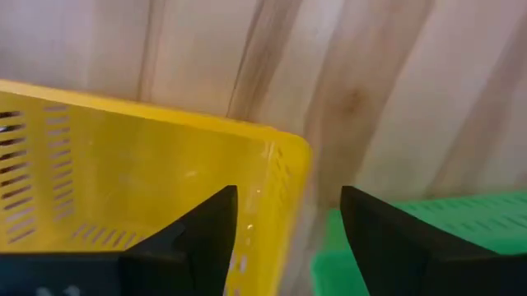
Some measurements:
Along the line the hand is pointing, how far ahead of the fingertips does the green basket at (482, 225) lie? The green basket at (482, 225): 32 millimeters.
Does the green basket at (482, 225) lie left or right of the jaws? I'd say right.
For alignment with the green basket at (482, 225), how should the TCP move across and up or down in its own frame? Move 115 millimeters to the right and 37 millimeters down.
